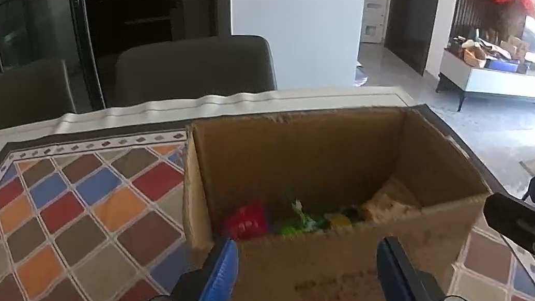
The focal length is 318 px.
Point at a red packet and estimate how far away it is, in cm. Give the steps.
Position in the image: (247, 220)
Edge pixels: (222, 229), (267, 217)
Size in the image = sqrt((267 - 222)^2 + (229 - 217)^2) = 47 px
True size: about 5.0 cm
Depth = focal length * true size / size in the image = 318 * 5.0 / 47 = 33.8 cm
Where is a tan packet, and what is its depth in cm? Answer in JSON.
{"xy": [388, 204], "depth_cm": 34.3}
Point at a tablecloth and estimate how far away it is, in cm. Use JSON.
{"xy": [52, 225], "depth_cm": 34.0}
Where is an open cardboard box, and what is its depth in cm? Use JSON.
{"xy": [352, 276], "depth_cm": 23.1}
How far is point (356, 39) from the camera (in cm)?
141.2
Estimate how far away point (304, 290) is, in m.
0.227
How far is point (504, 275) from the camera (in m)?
0.325
